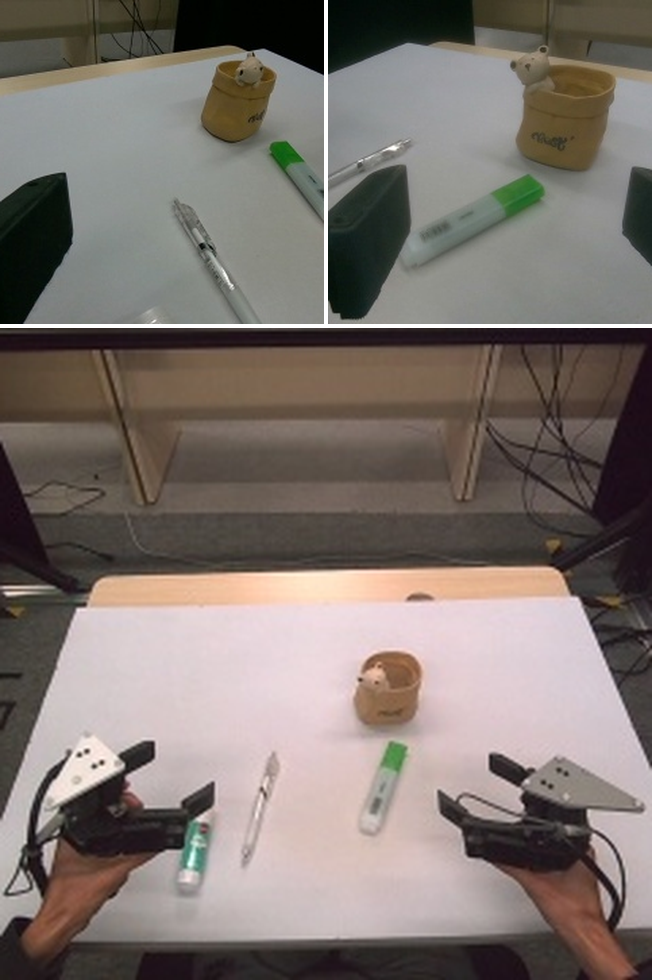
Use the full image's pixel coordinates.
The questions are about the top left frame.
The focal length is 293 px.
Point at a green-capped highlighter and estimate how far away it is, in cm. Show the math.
Pixel: (305, 181)
Edges: (300, 190), (317, 176)
Size in pixels = sqrt((317 - 300)^2 + (190 - 176)^2) = 22 px
Physical size ≈ 2.3 cm
Depth = focal length * physical size / size in pixels = 293 * 2.3 / 22 = 30.6 cm
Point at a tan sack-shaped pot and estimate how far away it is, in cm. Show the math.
Pixel: (238, 101)
Edges: (224, 141), (253, 53)
Size in pixels = sqrt((253 - 224)^2 + (141 - 53)^2) = 93 px
Physical size ≈ 10.3 cm
Depth = focal length * physical size / size in pixels = 293 * 10.3 / 93 = 32.5 cm
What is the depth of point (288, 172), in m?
0.316
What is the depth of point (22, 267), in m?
0.066
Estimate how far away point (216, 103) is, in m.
0.335
